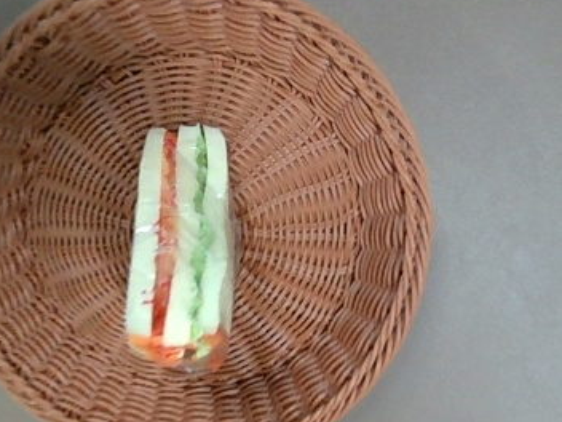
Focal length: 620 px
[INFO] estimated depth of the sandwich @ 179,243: 30.6 cm.
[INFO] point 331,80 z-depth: 35.6 cm.
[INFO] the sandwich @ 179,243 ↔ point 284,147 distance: 11.2 cm.
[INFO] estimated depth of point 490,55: 38.4 cm.
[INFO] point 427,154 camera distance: 39.3 cm.
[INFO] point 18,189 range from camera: 40.1 cm.
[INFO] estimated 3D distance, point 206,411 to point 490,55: 28.7 cm.
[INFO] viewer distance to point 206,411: 39.9 cm.
